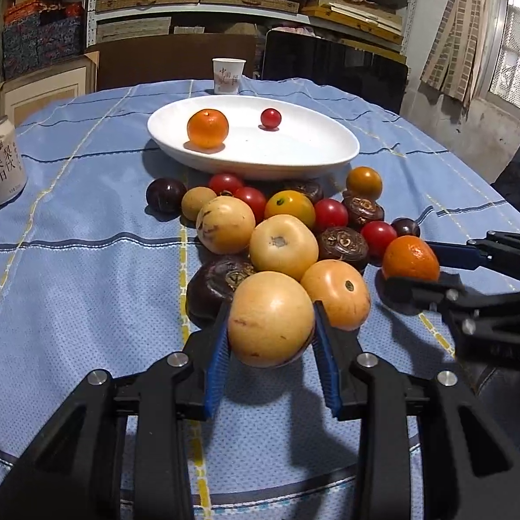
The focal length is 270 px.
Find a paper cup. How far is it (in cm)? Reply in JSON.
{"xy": [227, 69], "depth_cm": 48.1}
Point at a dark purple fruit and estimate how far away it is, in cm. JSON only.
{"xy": [166, 191], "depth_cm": 19.7}
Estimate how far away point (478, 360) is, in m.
0.091
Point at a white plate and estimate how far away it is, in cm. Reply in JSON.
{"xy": [310, 144], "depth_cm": 34.4}
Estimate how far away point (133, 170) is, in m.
0.255
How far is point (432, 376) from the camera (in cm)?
13.1
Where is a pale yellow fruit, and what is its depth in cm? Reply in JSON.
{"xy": [271, 314], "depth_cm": 9.4}
